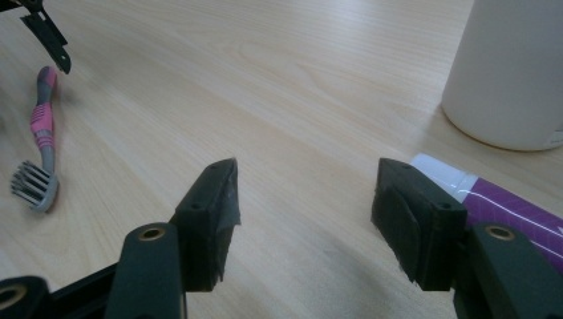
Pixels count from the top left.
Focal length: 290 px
Distance from camera: which is greater, the white mug @ column 511, row 73 or the toothbrush @ column 40, row 133?
toothbrush
Would you say the spot at column 405, row 285 lies more than 20 cm from where the camera is? Yes or no?
No.
What distance separates the spot at column 521, row 49 from the camera (cm)? Leave out the unit.
12.4
Relative to the camera, is the spot at column 271, row 283 nearer than the spot at column 175, row 137? Yes or no?
Yes.
How far from the camera would you say the spot at column 473, row 233 is (cm)? Leave out the unit.
6.4
distance from camera to the spot at column 337, row 306 (cm)? Leave out the unit.
11.1
